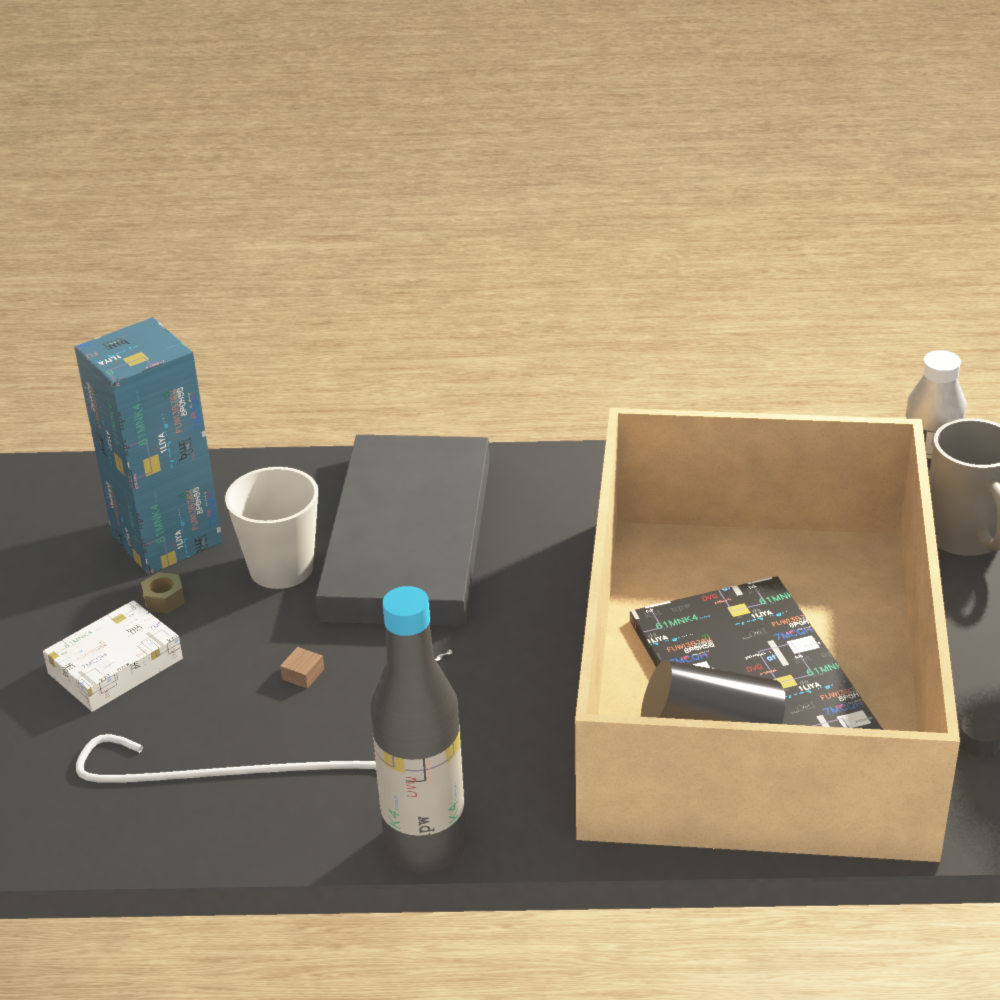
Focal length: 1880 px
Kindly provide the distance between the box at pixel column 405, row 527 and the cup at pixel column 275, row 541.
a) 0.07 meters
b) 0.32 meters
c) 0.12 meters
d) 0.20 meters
c) 0.12 meters
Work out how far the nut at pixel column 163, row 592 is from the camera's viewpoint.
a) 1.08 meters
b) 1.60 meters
b) 1.60 meters
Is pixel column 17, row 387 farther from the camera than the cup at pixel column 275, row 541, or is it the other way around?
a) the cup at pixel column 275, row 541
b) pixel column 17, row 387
b) pixel column 17, row 387
